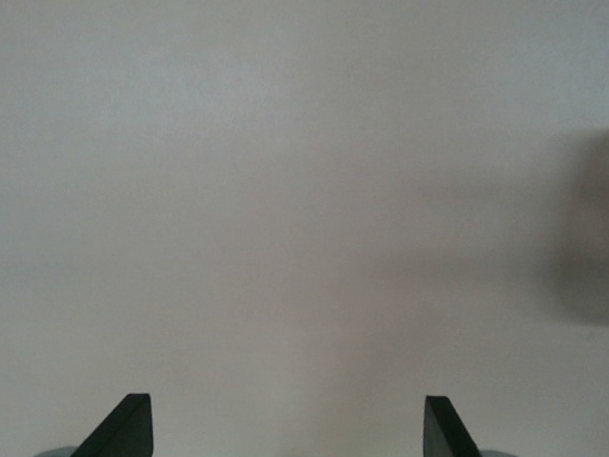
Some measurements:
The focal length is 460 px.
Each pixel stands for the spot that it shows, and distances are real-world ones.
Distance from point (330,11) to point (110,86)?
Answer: 29.2cm
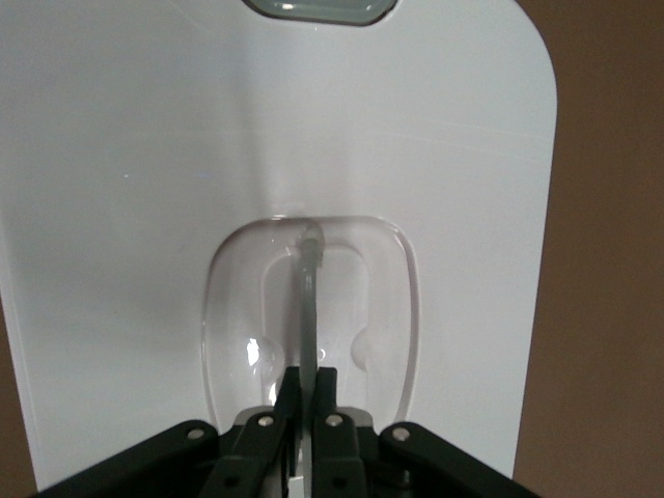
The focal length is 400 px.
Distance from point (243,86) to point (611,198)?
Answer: 37.3cm
